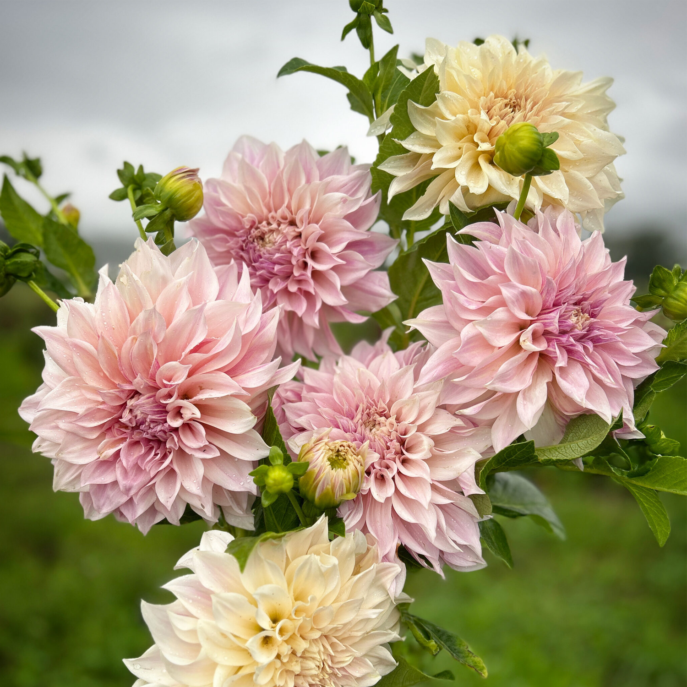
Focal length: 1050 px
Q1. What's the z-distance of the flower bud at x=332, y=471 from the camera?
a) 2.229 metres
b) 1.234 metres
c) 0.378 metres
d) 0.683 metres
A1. d

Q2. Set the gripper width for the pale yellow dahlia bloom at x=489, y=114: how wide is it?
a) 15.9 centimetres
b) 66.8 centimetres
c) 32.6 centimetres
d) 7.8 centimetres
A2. a

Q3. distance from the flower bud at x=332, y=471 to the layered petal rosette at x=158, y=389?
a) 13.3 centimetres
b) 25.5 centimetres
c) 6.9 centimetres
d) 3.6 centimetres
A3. a

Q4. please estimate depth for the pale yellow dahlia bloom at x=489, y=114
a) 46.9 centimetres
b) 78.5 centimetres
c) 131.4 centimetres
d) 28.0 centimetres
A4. b

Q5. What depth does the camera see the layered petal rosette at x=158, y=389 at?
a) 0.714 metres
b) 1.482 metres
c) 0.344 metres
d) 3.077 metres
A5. a

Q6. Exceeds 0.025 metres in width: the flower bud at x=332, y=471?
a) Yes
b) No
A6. a

